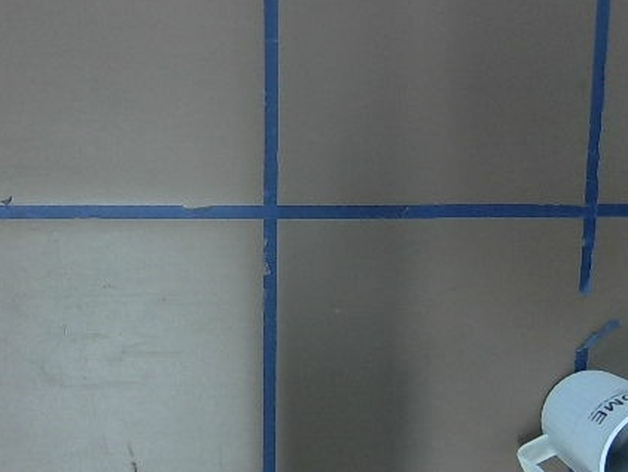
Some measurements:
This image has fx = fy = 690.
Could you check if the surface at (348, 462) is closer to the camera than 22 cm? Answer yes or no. no
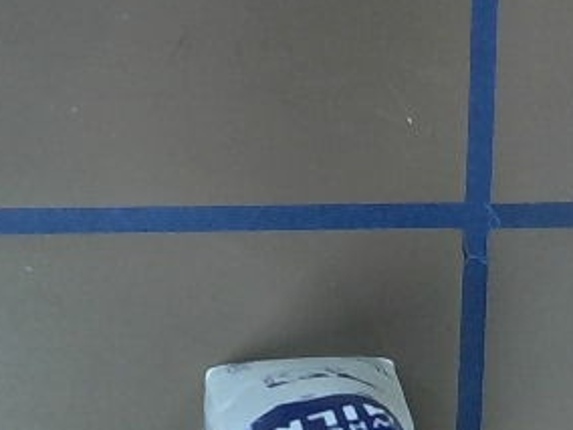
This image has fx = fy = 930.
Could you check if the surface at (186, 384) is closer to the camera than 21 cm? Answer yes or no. no
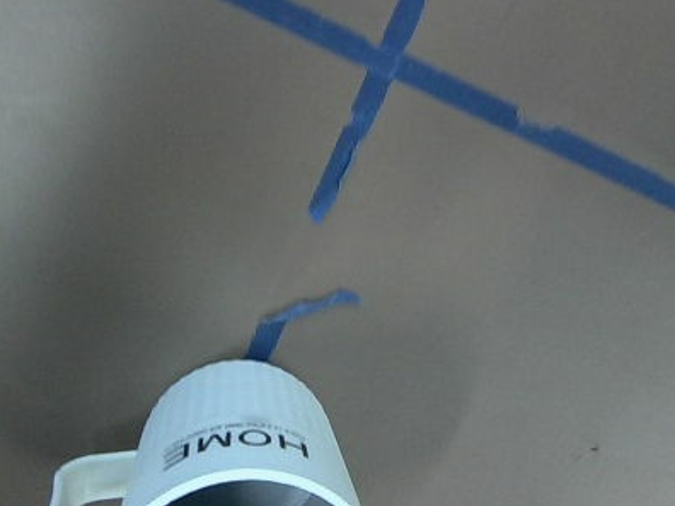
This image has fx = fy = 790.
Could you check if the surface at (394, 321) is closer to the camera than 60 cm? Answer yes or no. yes
